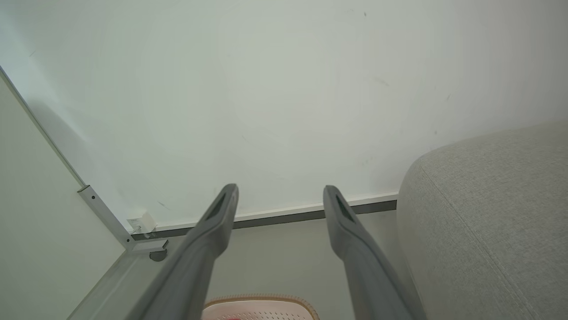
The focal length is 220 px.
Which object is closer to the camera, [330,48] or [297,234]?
[330,48]

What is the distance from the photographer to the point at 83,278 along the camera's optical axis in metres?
0.705

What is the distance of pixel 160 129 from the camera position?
0.726m

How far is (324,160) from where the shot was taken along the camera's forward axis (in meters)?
0.697

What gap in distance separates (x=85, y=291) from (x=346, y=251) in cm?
99.7

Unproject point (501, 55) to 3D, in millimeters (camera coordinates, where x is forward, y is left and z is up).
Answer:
(479, -515, 287)

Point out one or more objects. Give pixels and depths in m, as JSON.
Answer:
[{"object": "seat", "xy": [488, 222], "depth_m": 0.248}]

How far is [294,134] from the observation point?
2.181ft

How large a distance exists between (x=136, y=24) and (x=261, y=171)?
54.0 centimetres

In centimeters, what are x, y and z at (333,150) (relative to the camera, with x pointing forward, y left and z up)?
(67.4, -15.7, 8.2)

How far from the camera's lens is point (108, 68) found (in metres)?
0.643

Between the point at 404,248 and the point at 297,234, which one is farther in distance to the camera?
the point at 297,234

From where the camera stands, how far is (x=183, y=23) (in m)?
0.551

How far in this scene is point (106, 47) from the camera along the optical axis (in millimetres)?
611

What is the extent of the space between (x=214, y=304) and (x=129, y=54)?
0.716m

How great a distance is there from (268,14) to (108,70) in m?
0.523

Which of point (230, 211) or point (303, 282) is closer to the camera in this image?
point (230, 211)

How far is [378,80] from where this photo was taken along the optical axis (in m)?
0.553
